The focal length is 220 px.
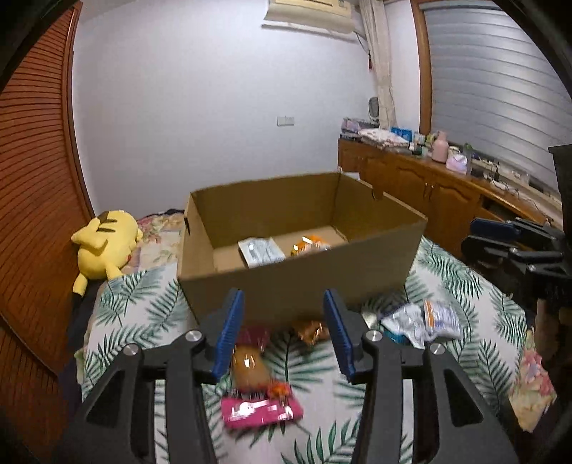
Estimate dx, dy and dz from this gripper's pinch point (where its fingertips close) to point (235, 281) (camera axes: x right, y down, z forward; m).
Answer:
(-0.043, 0.005, 0.057)

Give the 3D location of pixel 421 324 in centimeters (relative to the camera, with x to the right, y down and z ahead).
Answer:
(17.9, 11.5, 22.9)

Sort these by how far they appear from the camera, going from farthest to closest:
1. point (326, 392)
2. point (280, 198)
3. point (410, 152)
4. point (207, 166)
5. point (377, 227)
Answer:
point (207, 166)
point (410, 152)
point (280, 198)
point (377, 227)
point (326, 392)

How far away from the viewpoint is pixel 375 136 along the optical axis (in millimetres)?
1626

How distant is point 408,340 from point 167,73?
2114 mm

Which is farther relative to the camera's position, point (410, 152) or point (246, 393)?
point (410, 152)

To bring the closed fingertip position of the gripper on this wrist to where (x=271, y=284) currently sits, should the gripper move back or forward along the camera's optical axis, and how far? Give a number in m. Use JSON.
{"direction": "forward", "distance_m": 0.074}

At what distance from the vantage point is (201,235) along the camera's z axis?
1.147ft

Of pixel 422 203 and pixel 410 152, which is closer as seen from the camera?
pixel 422 203

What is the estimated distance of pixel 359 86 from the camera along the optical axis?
1.88 m

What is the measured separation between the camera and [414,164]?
1330mm

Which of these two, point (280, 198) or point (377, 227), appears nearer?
point (377, 227)

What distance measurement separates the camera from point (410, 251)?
272 mm

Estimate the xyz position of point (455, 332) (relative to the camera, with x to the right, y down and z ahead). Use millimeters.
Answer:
(247, 139, 222)

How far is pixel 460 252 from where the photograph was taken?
3.647ft

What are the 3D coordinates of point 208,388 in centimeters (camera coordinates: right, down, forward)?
(-8.5, 16.8, 19.1)

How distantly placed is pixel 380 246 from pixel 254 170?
1.93 meters

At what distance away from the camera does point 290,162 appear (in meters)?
2.10

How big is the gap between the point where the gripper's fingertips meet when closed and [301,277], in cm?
8.4

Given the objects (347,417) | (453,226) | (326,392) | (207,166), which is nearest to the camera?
(347,417)

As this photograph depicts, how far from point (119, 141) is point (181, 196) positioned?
813mm

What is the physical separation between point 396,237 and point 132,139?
2.02m

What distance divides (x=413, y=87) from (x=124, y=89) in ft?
8.27

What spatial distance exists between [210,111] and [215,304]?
1.87 m

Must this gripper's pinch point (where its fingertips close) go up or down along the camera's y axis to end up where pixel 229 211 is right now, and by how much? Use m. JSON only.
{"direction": "up", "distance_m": 0.082}

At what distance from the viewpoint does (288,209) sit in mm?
438

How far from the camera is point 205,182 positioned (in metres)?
1.89
